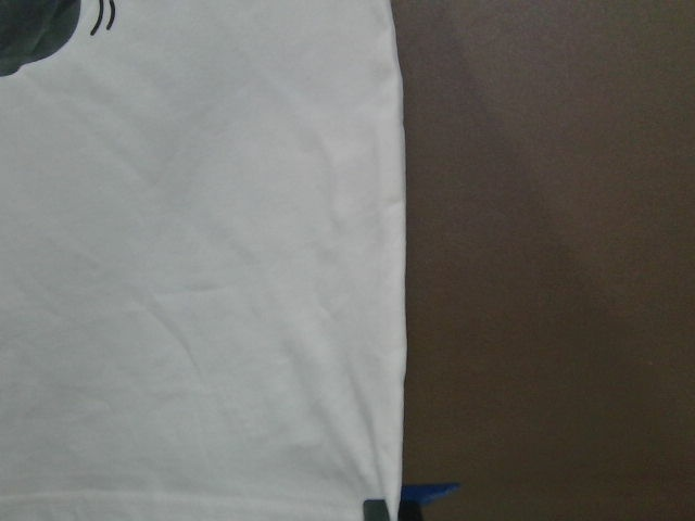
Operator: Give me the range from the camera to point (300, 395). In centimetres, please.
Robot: Roughly 24.7 cm from the viewpoint.
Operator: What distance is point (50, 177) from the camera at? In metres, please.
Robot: It's roughly 0.277 m from the lens.
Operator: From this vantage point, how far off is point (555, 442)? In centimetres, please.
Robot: Approximately 22.9 cm.
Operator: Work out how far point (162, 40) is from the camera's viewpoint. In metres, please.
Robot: It's roughly 0.261 m from the lens.
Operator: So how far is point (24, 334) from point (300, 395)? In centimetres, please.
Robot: Just about 16.5 cm.
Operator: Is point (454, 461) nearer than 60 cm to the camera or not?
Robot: yes
